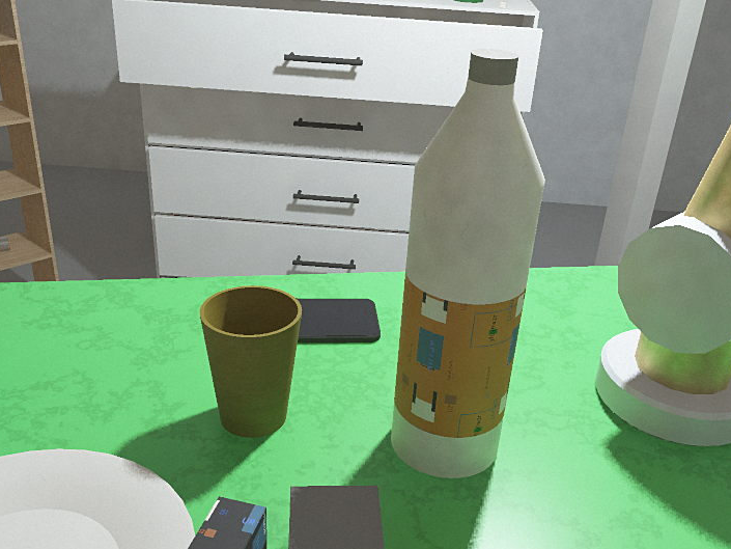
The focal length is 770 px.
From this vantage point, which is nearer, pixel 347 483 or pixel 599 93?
pixel 347 483

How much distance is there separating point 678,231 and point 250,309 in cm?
34.3

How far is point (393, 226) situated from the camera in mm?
1745

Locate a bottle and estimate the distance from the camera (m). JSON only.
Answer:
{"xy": [466, 276], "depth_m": 0.507}

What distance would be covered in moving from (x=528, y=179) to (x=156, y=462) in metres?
0.348

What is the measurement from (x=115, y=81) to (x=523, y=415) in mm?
2464

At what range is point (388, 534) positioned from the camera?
1.755 ft

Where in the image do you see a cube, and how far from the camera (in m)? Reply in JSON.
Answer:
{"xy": [335, 542], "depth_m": 0.454}

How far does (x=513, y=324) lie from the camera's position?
0.541 meters

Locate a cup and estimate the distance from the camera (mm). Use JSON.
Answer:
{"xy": [251, 359], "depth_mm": 572}

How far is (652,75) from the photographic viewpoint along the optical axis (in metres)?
1.501

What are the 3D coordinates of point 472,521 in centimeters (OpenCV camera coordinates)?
(7.7, 17.8, 55.0)

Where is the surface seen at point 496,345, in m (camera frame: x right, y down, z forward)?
(0.092, 0.050, 0.538)

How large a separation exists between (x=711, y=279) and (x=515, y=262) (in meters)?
0.173

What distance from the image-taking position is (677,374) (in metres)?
0.640

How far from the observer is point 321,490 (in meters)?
0.492

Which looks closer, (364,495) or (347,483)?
(364,495)

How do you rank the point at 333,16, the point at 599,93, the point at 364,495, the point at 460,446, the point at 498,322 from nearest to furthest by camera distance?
the point at 364,495
the point at 498,322
the point at 460,446
the point at 333,16
the point at 599,93

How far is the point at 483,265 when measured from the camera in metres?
0.502

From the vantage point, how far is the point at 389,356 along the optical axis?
2.403 ft
